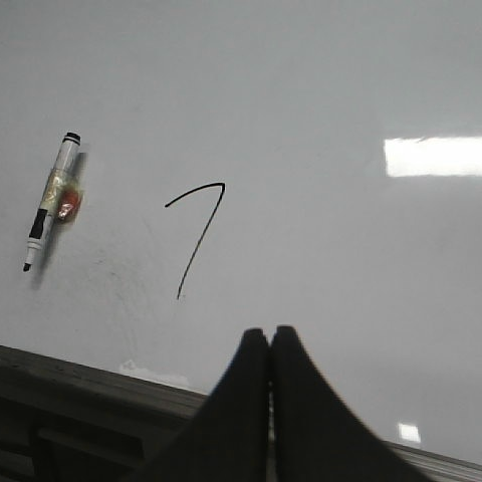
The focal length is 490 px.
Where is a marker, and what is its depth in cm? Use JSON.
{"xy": [59, 178], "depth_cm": 46.7}
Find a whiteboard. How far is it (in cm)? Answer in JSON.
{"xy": [430, 291], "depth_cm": 32.9}
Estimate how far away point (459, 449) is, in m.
0.292
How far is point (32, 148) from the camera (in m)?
0.516
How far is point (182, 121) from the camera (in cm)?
46.2
